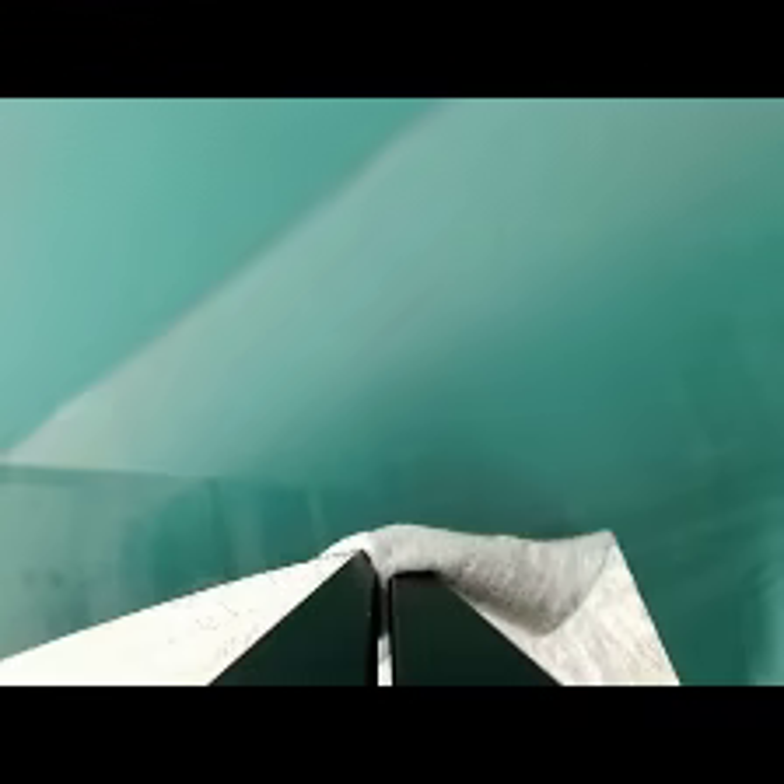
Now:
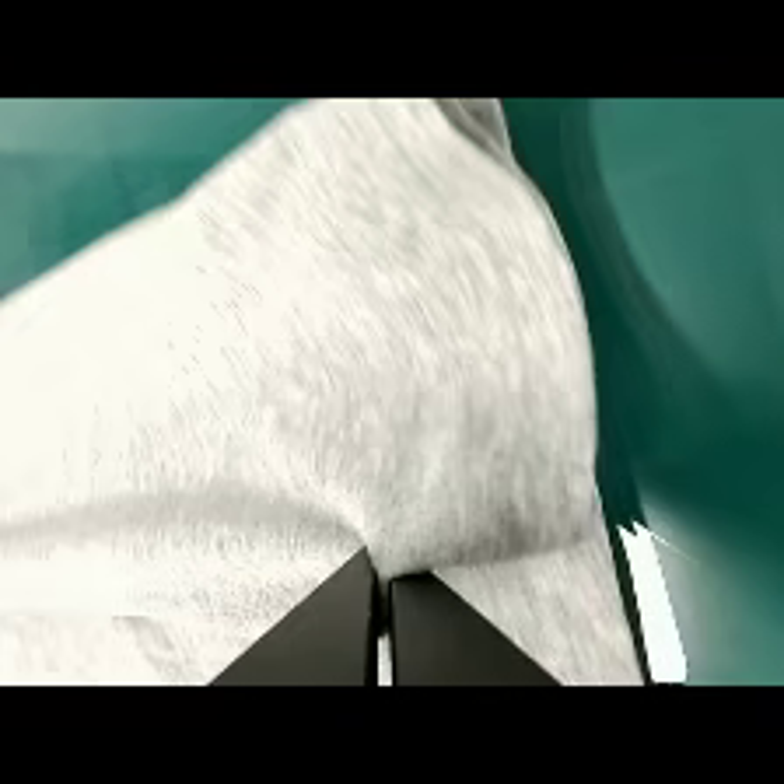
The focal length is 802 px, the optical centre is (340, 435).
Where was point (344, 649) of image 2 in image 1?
on the gripper
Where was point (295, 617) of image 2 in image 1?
on the gripper
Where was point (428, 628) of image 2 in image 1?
on the gripper
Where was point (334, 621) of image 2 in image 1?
on the gripper
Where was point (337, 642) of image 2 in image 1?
on the gripper
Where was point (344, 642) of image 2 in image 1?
on the gripper
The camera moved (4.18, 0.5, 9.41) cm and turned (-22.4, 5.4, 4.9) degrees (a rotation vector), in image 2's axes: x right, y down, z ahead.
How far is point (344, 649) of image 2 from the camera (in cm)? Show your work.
Match in image 1: it moves with the camera, so can't triangulate
Estimated depth ≈ 12.0 cm
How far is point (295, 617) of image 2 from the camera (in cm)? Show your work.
Match in image 1: it moves with the camera, so can't triangulate
Estimated depth ≈ 12.9 cm
